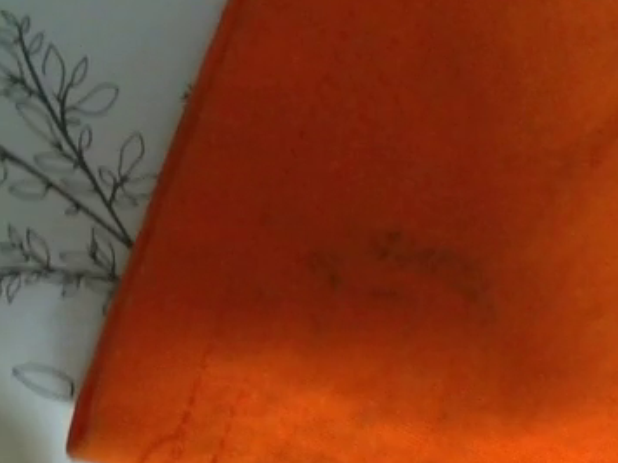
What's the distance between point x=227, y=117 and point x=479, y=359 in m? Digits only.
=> 0.052
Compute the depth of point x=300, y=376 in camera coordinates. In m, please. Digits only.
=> 0.097
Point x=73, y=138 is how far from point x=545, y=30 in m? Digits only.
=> 0.065
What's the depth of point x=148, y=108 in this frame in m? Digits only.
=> 0.088
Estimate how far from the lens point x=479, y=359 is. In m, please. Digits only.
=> 0.103
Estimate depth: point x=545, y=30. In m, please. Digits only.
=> 0.096
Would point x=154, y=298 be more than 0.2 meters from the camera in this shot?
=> No.
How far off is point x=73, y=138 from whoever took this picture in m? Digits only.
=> 0.086
